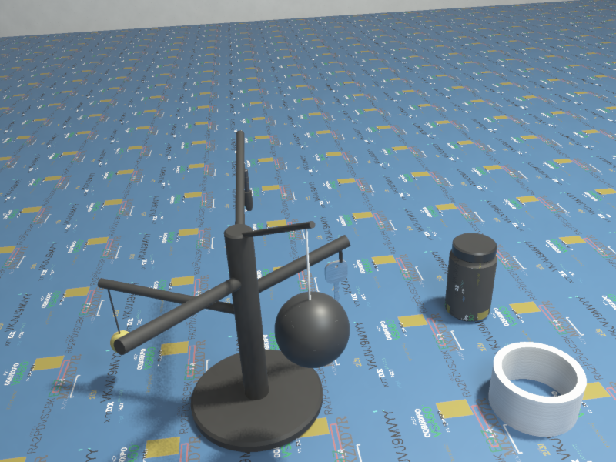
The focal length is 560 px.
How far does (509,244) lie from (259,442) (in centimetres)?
55.0

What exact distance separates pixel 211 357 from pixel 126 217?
459 mm

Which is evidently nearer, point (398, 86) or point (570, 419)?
point (570, 419)

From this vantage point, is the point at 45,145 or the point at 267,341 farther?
the point at 45,145

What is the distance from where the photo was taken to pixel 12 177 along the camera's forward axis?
126.9cm

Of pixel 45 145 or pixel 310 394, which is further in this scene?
pixel 45 145

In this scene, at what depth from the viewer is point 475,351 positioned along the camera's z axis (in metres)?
0.70

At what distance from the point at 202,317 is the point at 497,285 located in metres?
0.43

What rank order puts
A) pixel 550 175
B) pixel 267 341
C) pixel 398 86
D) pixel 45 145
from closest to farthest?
pixel 267 341 < pixel 550 175 < pixel 45 145 < pixel 398 86

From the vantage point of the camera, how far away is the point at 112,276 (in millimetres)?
890

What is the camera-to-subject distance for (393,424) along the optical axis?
0.61m

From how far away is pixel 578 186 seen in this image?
110.3 cm

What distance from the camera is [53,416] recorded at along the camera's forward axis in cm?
63.7

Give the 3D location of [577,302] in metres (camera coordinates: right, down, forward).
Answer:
(0.372, 0.100, 0.779)

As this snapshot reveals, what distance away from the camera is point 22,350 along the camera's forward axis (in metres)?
0.74

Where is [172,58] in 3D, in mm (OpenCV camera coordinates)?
(-565, -715, 2339)

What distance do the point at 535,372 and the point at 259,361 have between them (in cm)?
31.9

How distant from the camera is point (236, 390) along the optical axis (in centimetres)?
64.1

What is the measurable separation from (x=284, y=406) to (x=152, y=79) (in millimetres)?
1683

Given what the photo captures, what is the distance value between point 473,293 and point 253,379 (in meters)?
0.30

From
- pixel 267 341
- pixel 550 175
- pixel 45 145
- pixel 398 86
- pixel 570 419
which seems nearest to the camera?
pixel 570 419

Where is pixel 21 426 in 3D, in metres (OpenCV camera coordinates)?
(-0.318, 0.218, 0.625)

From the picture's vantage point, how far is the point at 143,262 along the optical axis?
923 mm
